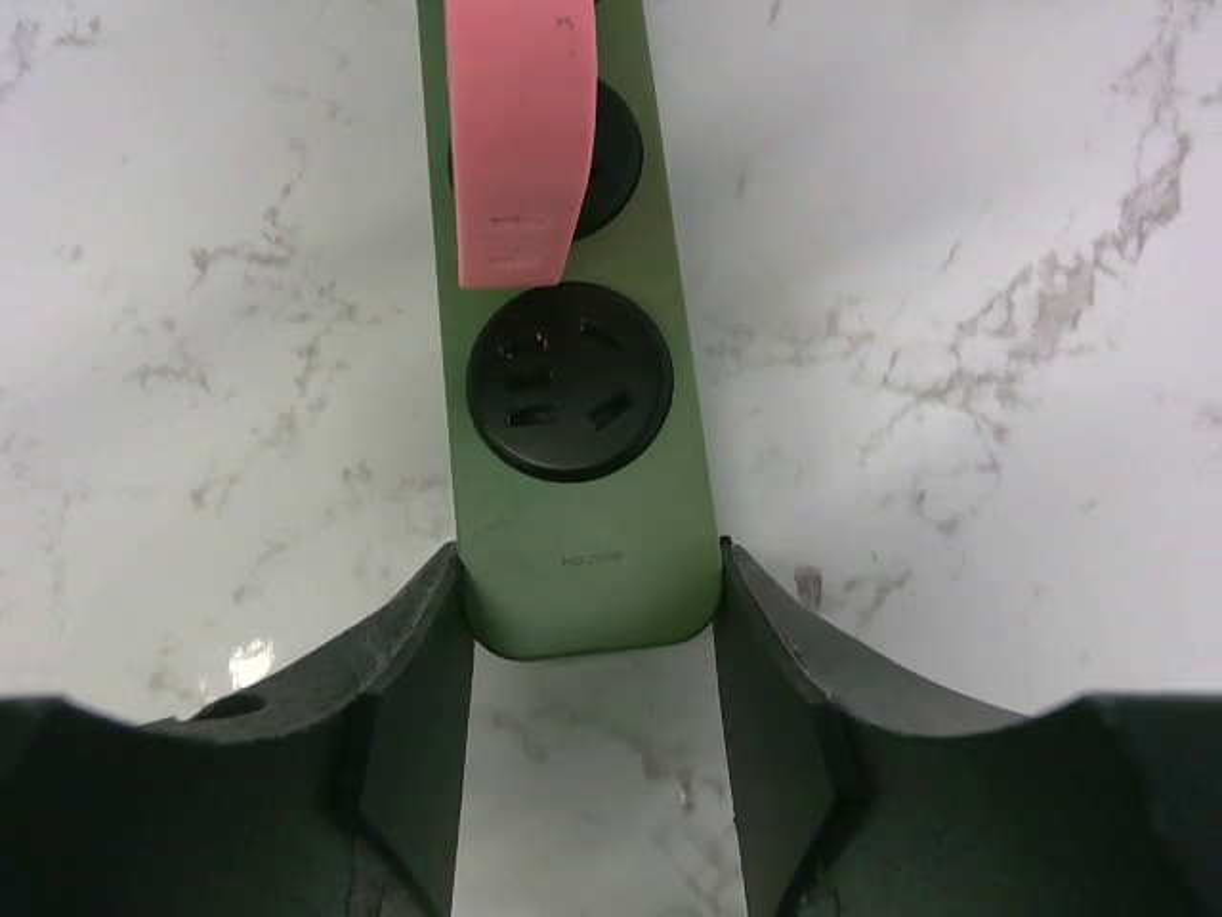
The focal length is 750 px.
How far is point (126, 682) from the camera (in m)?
0.156
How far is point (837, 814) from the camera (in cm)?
6.7
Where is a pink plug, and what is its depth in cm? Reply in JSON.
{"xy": [524, 56], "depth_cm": 8.4}
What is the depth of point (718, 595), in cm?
12.9
